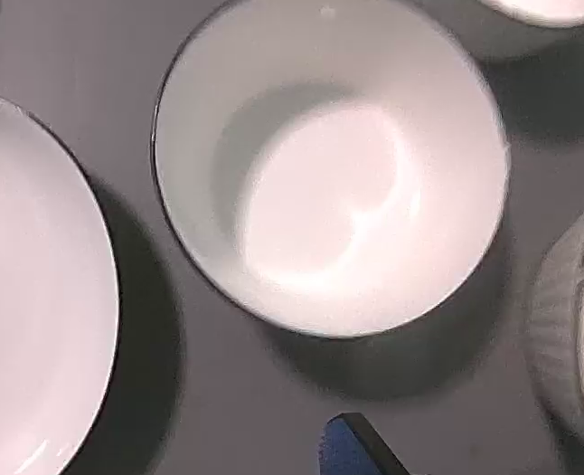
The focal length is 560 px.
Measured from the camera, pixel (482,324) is 20 centimeters away.
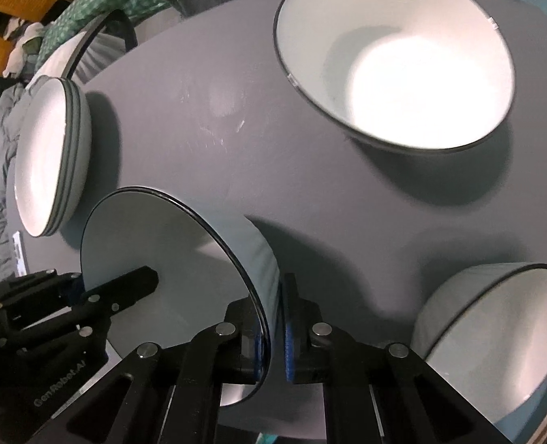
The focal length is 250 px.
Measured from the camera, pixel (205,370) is 6 centimeters away.
